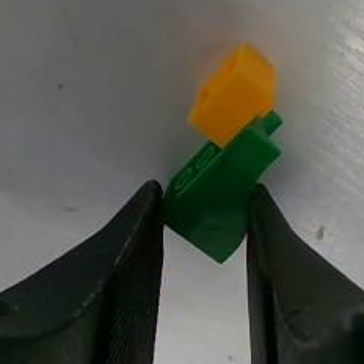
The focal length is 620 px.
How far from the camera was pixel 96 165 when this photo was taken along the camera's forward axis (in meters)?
0.15

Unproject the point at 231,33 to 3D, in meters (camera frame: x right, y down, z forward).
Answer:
(0.011, -0.032, 0.131)

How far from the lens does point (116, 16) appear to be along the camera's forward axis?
0.433 feet

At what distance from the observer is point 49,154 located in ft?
0.50

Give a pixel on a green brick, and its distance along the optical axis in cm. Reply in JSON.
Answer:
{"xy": [221, 189], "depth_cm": 13.5}

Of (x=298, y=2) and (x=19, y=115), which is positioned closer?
(x=298, y=2)

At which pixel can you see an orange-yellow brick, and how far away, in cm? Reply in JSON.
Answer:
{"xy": [234, 95], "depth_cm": 12.6}

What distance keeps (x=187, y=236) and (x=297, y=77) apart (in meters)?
0.04

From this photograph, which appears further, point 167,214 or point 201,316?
point 201,316

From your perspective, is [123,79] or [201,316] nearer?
[123,79]

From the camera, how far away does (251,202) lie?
133mm

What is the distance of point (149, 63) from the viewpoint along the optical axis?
137 millimetres

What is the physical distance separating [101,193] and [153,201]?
0.095 feet

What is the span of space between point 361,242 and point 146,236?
0.07 meters

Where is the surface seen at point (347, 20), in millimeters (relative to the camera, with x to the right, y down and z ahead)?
(35, -34, 126)

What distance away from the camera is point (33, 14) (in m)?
0.13

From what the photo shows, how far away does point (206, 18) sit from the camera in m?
0.13

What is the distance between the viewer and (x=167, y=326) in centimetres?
18.0
